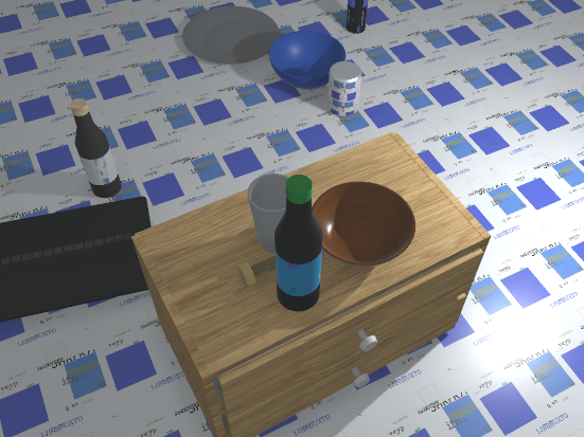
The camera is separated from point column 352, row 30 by 1.72 m.
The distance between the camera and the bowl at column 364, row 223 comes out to 0.98 m.
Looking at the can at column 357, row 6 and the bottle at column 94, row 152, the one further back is the can.
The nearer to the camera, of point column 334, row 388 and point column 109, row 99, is point column 334, row 388.
